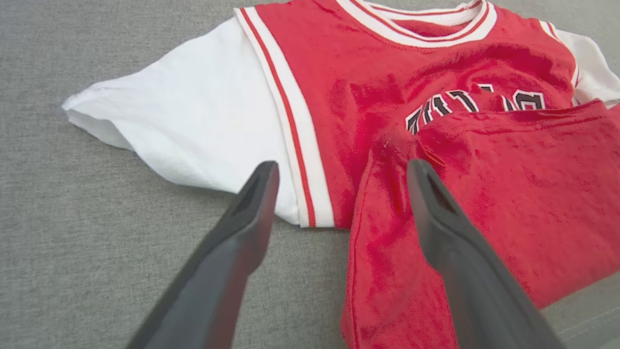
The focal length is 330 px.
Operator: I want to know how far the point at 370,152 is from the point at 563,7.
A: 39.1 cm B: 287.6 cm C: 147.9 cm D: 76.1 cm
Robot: A
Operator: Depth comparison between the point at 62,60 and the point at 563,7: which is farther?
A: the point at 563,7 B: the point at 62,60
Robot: A
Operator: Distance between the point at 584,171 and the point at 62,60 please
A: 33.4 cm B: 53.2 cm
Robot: A
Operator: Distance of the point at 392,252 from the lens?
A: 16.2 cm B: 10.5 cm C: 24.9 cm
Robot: A
